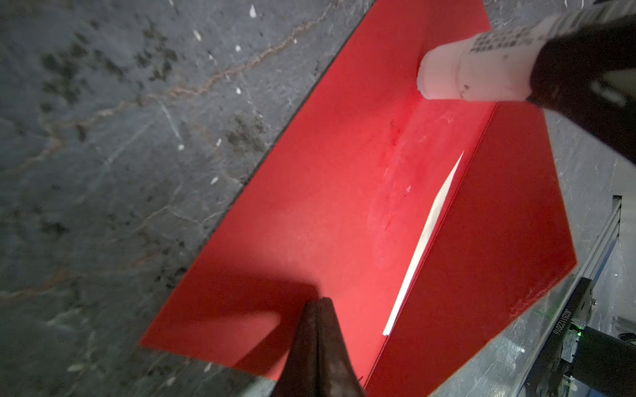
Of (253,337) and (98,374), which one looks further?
(253,337)

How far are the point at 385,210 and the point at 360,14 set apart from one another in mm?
83

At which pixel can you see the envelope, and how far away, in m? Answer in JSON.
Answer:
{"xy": [344, 192], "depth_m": 0.098}

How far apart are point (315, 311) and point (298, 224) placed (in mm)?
33

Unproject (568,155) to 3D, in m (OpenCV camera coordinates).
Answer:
(0.281, -0.033, 0.248)

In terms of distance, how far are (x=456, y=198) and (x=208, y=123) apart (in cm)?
14.4

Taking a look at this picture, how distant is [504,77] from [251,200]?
0.329 feet

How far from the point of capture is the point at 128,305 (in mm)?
66

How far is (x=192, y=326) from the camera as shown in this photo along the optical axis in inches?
2.94

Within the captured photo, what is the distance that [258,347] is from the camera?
8.7 centimetres

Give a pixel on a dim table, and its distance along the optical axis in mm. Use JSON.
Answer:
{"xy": [103, 154], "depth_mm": 60}

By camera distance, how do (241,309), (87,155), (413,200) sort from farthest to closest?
(413,200) → (241,309) → (87,155)

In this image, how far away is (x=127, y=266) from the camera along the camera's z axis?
2.55 inches

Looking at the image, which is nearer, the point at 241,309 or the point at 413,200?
the point at 241,309

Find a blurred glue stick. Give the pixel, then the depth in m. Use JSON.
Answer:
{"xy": [478, 72], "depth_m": 0.087}

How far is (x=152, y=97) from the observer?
0.209 feet

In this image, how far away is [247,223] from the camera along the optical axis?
0.08 metres

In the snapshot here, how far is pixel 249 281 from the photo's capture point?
0.270 ft

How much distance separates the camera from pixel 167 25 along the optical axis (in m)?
0.06

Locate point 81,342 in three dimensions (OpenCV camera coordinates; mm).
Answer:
(-65, 40, 61)
